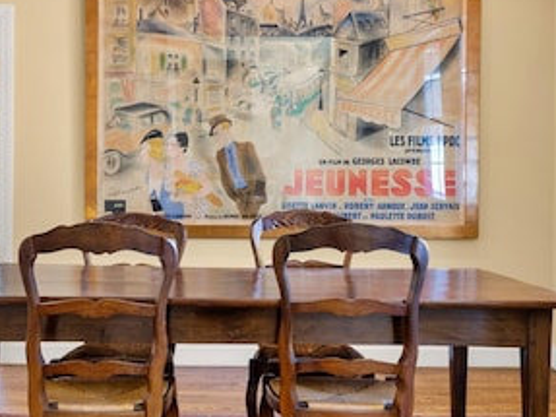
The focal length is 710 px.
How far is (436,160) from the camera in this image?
448 centimetres

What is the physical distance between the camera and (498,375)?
14.4 feet

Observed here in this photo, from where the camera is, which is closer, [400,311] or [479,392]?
[400,311]

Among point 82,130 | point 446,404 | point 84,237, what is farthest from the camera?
point 82,130

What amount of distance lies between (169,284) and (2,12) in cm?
310

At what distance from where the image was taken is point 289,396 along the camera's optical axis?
2.01m

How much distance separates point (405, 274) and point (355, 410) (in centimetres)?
77

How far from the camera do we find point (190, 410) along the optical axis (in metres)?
3.50

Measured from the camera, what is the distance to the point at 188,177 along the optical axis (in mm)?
4385

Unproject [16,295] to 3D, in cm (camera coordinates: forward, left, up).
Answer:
(203, 76, -25)

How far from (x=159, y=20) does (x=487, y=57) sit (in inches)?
80.1

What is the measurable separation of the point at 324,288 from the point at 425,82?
2510mm

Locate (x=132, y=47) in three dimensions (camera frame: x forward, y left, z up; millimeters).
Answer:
(4362, 897, 987)

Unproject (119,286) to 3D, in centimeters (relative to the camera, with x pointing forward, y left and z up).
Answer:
(228, 52, -25)

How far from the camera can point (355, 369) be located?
2.02 m

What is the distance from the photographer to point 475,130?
4484 mm

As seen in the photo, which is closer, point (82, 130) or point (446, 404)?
point (446, 404)

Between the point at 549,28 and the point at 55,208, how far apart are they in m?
3.25

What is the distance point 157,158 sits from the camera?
4363 millimetres

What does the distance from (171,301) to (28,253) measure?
16.6 inches

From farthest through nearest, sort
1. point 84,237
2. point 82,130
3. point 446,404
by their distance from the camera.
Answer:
point 82,130
point 446,404
point 84,237

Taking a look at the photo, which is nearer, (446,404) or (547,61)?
(446,404)

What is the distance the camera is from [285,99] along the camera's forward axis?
4.44 meters
